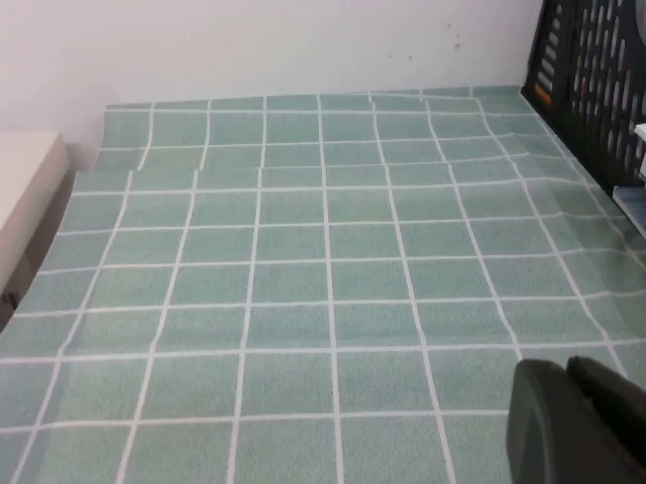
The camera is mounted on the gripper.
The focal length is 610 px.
Between point x=576, y=208 and point x=560, y=342, the one that comes first in depth is point x=560, y=342.
The range from the camera to point x=401, y=67 is 57.6 centimeters.
The real-world distance between point x=560, y=342 and point x=520, y=319 is approximately 2.5 centimeters.
